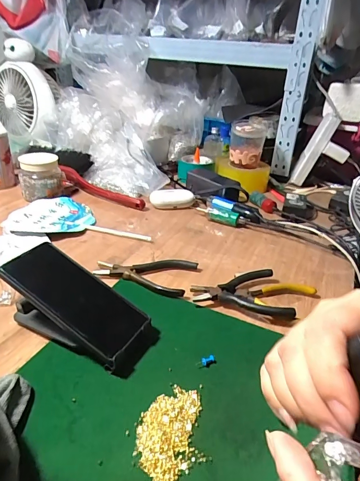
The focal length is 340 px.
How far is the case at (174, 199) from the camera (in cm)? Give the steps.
Edge pixels: (149, 200), (195, 198)
Physical size ≈ 10.0 cm
Apparent size = √((195 − 149)² + (200 − 198)²) = 46 px
Depth = focal length × physical size / apparent size = 340 × 10.0 / 46 = 73.9 cm
